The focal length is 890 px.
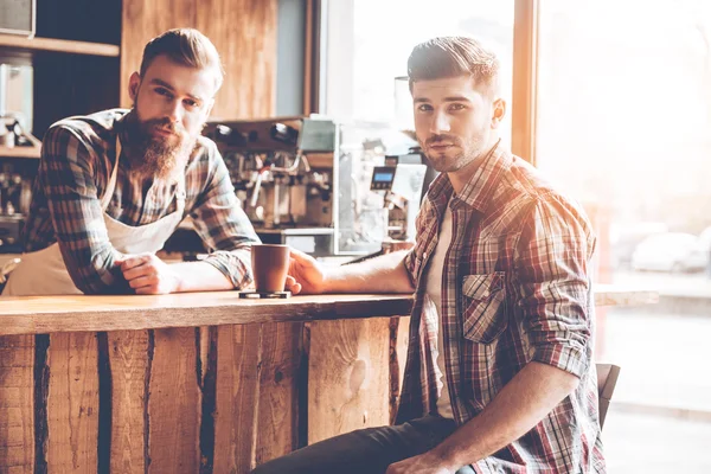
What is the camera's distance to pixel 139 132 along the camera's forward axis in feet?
7.85

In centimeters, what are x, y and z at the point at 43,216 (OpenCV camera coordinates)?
(-91, -6, 260)

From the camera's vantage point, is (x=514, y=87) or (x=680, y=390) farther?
(x=680, y=390)

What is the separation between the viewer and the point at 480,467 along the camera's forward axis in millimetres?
1606

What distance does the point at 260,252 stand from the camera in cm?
200

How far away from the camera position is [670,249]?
4121 mm

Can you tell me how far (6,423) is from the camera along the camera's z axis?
170cm

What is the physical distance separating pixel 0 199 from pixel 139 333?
310 cm

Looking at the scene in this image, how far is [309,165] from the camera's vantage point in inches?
160

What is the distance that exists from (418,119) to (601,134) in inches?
85.3

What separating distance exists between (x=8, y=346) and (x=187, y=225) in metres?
2.70

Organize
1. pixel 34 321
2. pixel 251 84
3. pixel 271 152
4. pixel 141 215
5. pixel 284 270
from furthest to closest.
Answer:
pixel 251 84 → pixel 271 152 → pixel 141 215 → pixel 284 270 → pixel 34 321

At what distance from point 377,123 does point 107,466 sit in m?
2.41

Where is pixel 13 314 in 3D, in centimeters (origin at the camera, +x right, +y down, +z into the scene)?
(-60, 14, 156)

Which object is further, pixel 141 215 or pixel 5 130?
pixel 5 130

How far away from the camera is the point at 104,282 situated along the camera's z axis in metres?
2.19

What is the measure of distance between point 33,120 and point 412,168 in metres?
2.73

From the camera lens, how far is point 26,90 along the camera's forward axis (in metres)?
4.79

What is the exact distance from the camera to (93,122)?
241 cm

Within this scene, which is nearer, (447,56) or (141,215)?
(447,56)

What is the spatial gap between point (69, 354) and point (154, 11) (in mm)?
3398

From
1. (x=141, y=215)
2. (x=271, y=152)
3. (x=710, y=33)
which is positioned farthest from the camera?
(x=271, y=152)

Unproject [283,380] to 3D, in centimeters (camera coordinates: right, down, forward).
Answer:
(-17, 33, 205)
